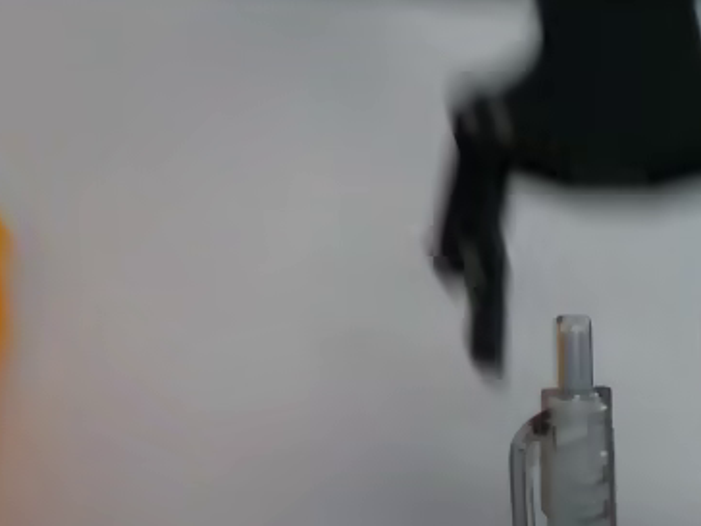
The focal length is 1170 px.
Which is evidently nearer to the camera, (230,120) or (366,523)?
(366,523)

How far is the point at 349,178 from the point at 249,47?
0.362ft

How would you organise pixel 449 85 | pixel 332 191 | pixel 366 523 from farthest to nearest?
pixel 449 85 > pixel 332 191 > pixel 366 523

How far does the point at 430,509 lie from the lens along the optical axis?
42.3 centimetres

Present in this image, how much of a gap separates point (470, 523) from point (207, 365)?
0.383 ft

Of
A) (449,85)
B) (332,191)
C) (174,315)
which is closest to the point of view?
(174,315)

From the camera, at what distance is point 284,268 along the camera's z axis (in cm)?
49.8

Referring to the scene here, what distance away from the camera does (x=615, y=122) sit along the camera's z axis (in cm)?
30.1

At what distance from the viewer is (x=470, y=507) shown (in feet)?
1.396

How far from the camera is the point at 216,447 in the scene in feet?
1.409

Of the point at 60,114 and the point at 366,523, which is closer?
the point at 366,523

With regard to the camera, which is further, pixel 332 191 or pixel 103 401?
pixel 332 191

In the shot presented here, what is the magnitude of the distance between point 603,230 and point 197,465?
0.736 feet

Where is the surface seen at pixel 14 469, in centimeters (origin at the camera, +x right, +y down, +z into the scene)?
(-11.9, 7.3, 41.3)

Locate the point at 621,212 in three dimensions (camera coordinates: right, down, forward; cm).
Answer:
(12.5, -2.3, 55.2)

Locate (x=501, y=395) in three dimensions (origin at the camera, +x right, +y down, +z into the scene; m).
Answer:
(0.059, 0.052, 0.464)

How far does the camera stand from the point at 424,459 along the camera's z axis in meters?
0.438

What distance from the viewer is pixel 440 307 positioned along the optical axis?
19.43 inches

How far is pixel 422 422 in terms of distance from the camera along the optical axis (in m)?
0.450

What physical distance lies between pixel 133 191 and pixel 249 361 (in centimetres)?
11.0

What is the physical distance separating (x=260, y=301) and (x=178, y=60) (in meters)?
0.170

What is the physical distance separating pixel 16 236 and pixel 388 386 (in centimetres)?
17.1

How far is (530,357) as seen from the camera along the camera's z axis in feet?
1.574
